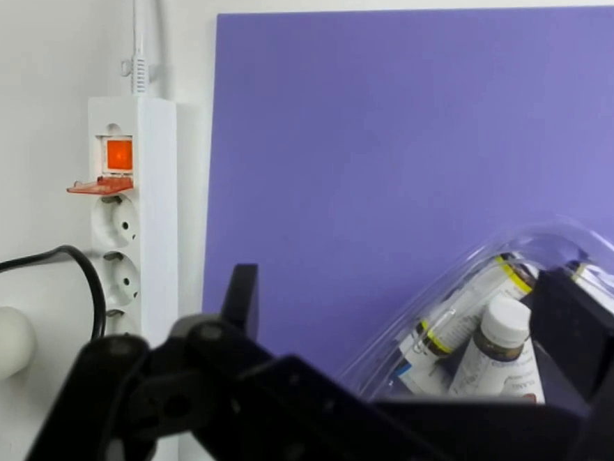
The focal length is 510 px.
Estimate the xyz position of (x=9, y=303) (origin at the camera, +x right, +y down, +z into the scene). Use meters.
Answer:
(-0.271, 0.067, 0.463)

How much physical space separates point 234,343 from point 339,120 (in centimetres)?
24.4

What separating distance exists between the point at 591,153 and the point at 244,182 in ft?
0.708

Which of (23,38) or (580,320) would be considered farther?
(23,38)

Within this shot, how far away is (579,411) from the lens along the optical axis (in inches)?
11.56

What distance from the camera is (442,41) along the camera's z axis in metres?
0.305

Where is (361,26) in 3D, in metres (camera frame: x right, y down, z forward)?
(0.034, -0.128, 0.321)

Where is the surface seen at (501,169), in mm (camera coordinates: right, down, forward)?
(114, -36, 301)

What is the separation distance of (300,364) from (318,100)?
10.36 inches

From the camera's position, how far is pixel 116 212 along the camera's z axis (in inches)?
14.31

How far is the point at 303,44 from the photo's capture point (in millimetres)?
336

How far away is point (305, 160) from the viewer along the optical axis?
0.344 meters

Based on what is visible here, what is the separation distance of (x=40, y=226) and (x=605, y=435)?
1.485 feet

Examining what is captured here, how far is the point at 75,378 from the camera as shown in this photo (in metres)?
0.098

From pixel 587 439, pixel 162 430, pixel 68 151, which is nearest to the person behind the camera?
pixel 587 439

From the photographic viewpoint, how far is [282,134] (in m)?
0.348

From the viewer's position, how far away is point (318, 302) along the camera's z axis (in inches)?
13.89

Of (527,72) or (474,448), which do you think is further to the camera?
(527,72)

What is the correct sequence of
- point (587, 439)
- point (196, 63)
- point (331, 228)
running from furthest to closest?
point (196, 63) > point (331, 228) > point (587, 439)

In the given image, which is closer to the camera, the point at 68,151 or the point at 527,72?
the point at 527,72

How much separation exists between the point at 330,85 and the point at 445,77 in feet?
0.238

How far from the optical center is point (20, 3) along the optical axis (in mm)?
413

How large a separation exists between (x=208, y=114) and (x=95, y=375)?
0.957 feet
